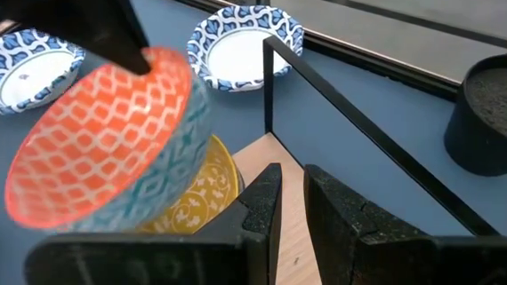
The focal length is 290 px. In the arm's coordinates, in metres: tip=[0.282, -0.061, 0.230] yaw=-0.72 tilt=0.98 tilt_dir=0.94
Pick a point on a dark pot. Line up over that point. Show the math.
Dark pot: pixel (486, 152)
Where the gripper would land: (304, 266)
Error right in the image ~ 0.195 m
Error up in the image ~ 0.104 m
Image right, in the arm's axes = (cos(yaw), sin(yaw)) = (cos(-0.72), sin(-0.72)) = (0.752, -0.659)
Image up, in the arm's axes = (-sin(yaw), cos(yaw)) = (0.659, 0.752)
Move = error right * image right + error up * image up = 0.195 * (0.752, -0.659) + 0.104 * (0.659, 0.752) = (0.215, -0.050) m
Target = tip + move = (0.282, -0.061) + (0.215, -0.050) = (0.497, -0.111) m
Distance to move = sqrt(0.215**2 + (-0.050)**2) = 0.221 m
Lined up before the move (within 0.02 m)? 0.221 >= 0.02, so no
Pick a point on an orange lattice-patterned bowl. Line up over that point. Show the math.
Orange lattice-patterned bowl: pixel (106, 165)
Where the gripper would land: (304, 266)
Error right in the image ~ -0.130 m
Error up in the image ~ 0.044 m
Image right, in the arm's axes = (cos(yaw), sin(yaw)) = (cos(-0.72), sin(-0.72)) = (0.752, -0.659)
Image up, in the arm's axes = (-sin(yaw), cos(yaw)) = (0.659, 0.752)
Move = error right * image right + error up * image up = -0.130 * (0.752, -0.659) + 0.044 * (0.659, 0.752) = (-0.069, 0.119) m
Target = tip + move = (0.282, -0.061) + (-0.069, 0.119) = (0.213, 0.058) m
Distance to move = sqrt((-0.069)**2 + 0.119**2) = 0.138 m
Lined up before the move (within 0.02 m)? 0.138 >= 0.02, so no
